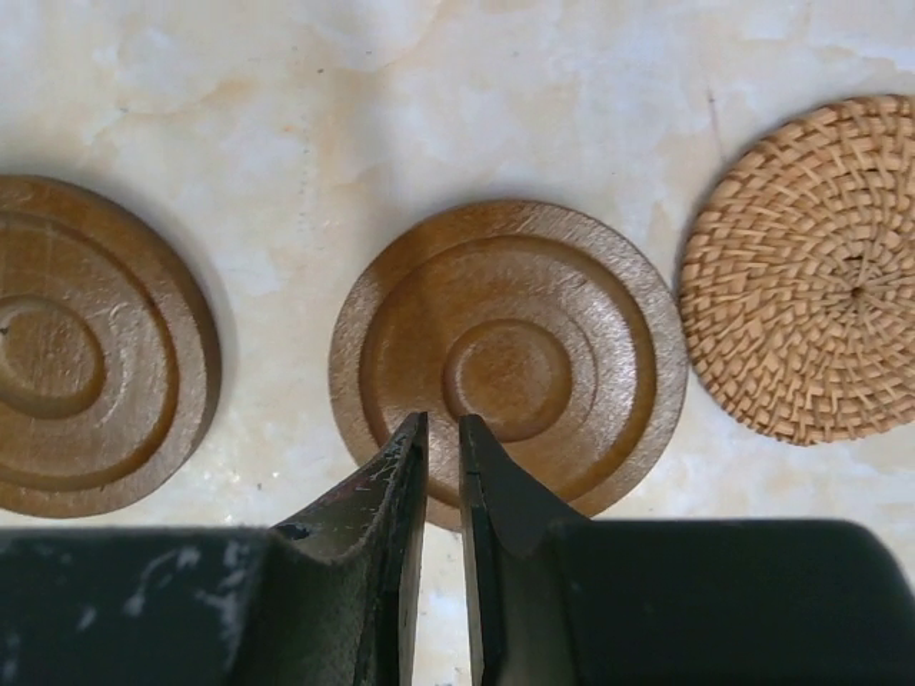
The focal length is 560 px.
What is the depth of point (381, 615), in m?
0.061
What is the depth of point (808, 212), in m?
0.164
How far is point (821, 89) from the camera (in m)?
0.159
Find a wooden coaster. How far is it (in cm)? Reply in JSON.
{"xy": [512, 313], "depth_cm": 16.8}
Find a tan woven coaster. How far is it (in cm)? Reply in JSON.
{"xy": [798, 277], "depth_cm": 17.1}
